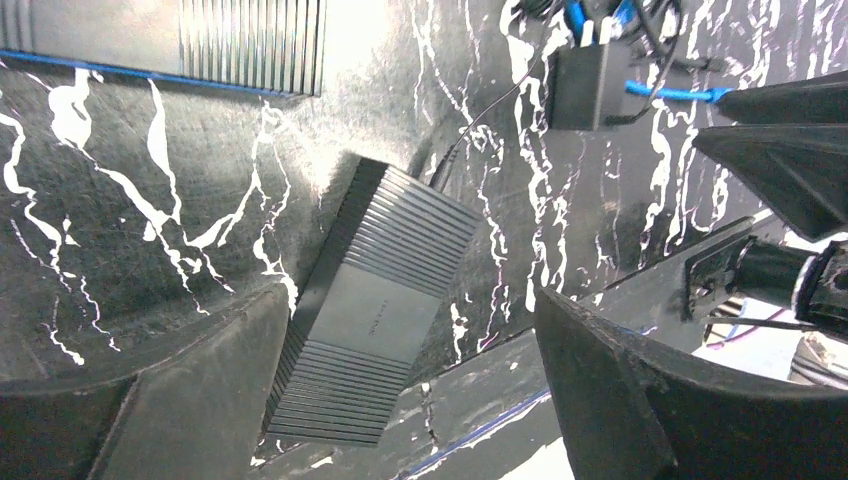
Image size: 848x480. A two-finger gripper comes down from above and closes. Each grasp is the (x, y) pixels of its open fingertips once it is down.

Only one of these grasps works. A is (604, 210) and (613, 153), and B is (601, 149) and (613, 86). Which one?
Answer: B

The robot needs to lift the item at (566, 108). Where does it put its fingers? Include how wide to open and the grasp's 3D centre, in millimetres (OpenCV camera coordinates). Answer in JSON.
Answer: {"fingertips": [[573, 18], [579, 151]], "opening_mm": 81, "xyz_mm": [101, -98, 271]}

